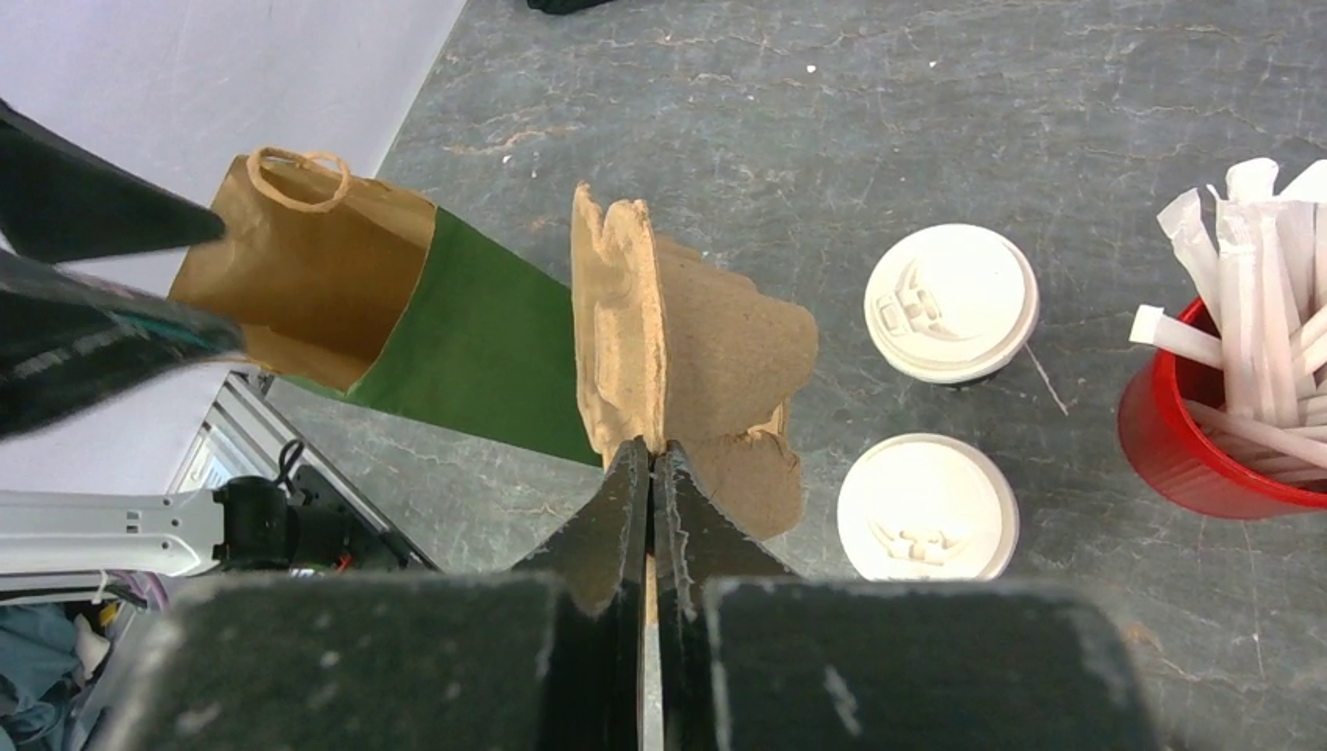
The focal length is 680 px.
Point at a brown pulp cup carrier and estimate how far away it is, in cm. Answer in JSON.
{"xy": [694, 348], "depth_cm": 14.6}
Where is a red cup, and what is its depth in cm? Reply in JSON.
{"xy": [1186, 468], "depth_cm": 31.6}
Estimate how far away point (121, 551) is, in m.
0.502
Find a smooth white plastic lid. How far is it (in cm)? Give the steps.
Pixel: (928, 509)
Endpoints: (837, 506), (1016, 506)
Apparent span = 1016 - 837 = 179 px
Real span ~ 8.9 cm
Depth = focal length * real span / apparent span = 680 * 8.9 / 179 = 33.8 cm
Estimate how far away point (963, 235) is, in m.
0.375
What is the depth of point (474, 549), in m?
0.624
